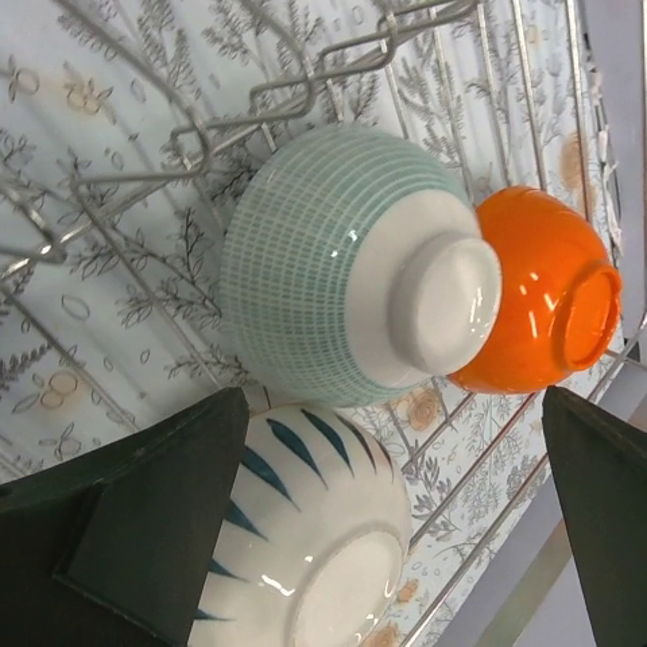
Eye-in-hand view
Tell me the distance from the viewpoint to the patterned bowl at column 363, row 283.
15.6 cm
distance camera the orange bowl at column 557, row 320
24.1 cm
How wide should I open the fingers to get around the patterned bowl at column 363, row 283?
9.4 cm
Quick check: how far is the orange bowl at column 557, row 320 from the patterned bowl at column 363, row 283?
11.9 cm
